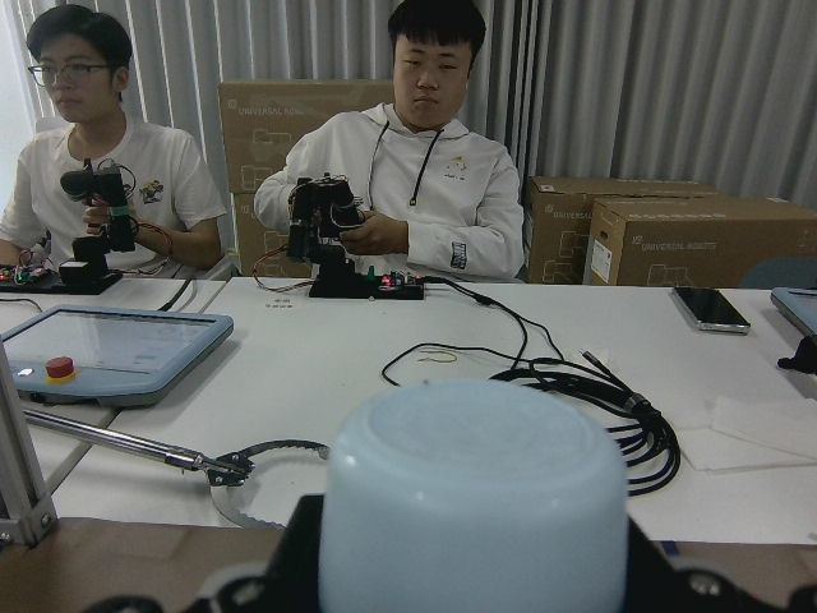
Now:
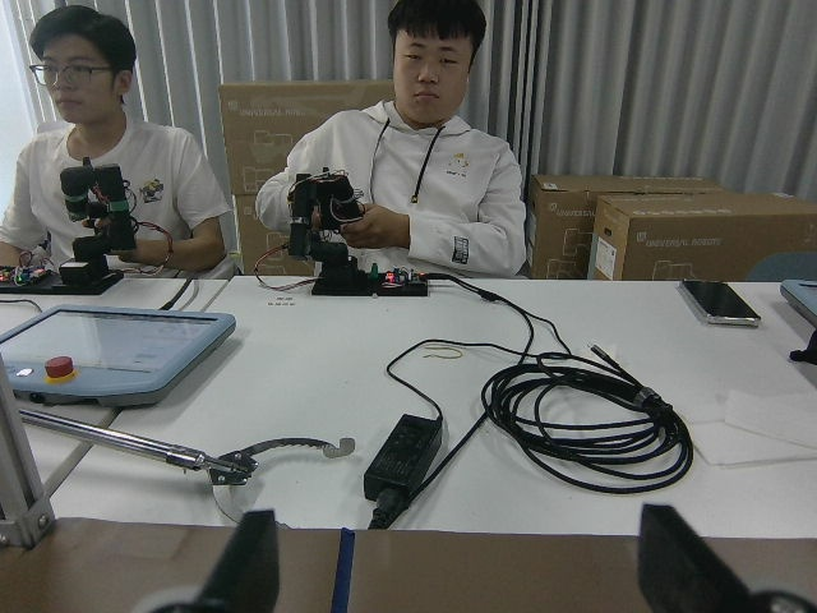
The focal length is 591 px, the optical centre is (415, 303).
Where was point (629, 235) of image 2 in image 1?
[626, 238]
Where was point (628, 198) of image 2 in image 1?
[625, 201]
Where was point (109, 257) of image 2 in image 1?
[108, 257]
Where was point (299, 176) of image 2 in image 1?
[300, 180]
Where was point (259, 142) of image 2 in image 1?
[258, 141]
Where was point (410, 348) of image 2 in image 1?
[405, 351]
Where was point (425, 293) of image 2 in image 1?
[421, 296]
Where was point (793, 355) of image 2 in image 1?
[781, 363]
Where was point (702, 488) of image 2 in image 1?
[688, 493]
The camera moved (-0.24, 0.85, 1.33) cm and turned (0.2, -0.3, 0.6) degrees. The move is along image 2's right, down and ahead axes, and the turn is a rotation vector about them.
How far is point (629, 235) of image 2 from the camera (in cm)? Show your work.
In image 1: (626, 238)
Lens distortion: small
Without the rotation = (626, 238) rotated by (-0.2, 0.3, -0.6) degrees = (629, 238)
Shift in y = 238 − 235 = 3 px, too small to triangulate
Estimated depth ≈ 242.3 cm
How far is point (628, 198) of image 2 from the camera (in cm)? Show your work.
In image 1: (625, 201)
Lens distortion: small
Without the rotation = (625, 201) rotated by (-0.2, 0.3, -0.6) degrees = (627, 201)
Shift in y = 201 − 198 = 3 px, too small to triangulate
Estimated depth ≈ 266.9 cm
